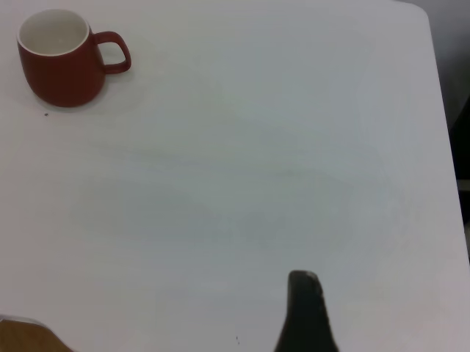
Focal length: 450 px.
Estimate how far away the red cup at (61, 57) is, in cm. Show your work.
Actual size ≈ 10.1 cm
Edges: (29, 85), (92, 31)
Size in the image = √((92 - 29)² + (85 - 31)²) = 83 px
Distance = focal length × actual size / size in the image = 450 × 10.1 / 83 = 54.8 cm
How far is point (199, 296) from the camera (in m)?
0.46
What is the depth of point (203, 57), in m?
0.63
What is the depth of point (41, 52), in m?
0.53
